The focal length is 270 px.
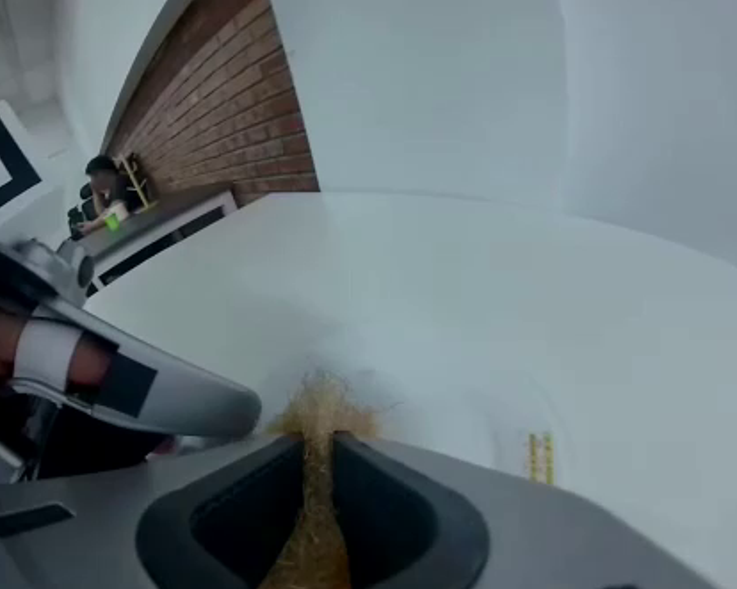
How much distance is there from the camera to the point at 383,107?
0.349m

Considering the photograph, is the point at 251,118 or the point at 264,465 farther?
the point at 251,118

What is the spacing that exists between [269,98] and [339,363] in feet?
2.764

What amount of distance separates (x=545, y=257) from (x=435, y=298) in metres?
0.122

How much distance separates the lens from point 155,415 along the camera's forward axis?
7.9cm

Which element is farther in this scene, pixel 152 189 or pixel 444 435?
pixel 152 189

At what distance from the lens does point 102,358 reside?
0.207 ft

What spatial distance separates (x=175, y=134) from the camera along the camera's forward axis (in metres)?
1.039

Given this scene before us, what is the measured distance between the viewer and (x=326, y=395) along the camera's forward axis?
111 mm

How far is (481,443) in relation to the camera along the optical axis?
0.406ft

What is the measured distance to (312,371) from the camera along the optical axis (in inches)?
6.86

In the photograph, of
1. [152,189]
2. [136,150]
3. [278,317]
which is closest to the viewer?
[278,317]

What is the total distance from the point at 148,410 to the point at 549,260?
0.999ft

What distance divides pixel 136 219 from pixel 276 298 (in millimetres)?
1220

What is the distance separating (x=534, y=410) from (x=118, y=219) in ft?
5.709

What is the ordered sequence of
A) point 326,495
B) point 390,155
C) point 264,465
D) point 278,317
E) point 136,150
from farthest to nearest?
point 136,150, point 390,155, point 278,317, point 326,495, point 264,465

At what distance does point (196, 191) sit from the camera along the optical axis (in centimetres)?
108.3

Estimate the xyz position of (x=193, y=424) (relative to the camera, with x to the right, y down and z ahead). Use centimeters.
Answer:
(-7.3, 5.6, 9.2)

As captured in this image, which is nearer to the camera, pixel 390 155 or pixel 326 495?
pixel 326 495

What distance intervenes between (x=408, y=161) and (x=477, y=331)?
0.977 ft

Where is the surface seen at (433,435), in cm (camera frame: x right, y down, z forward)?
(3.5, 7.3, 13.1)

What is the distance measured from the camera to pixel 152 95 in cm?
93.4

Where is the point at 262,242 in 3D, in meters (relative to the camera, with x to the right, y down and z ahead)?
(-0.150, -0.075, 0.360)
